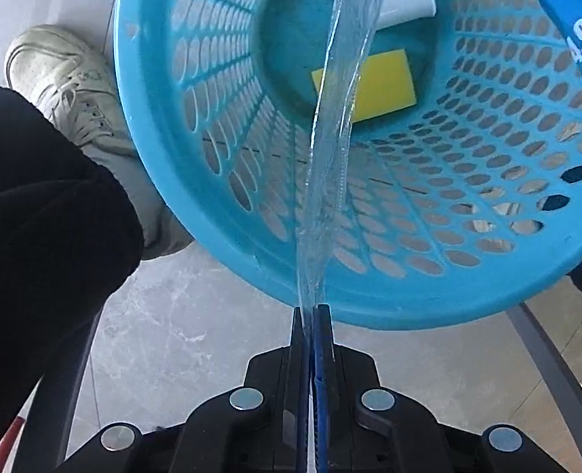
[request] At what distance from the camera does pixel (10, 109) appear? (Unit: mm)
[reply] 210 millimeters.
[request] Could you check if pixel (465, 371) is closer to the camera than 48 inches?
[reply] Yes.
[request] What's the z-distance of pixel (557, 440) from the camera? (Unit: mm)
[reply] 755 millimeters.
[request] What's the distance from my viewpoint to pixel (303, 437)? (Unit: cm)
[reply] 7.2 centimeters.
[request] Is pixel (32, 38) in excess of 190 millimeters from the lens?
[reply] Yes.
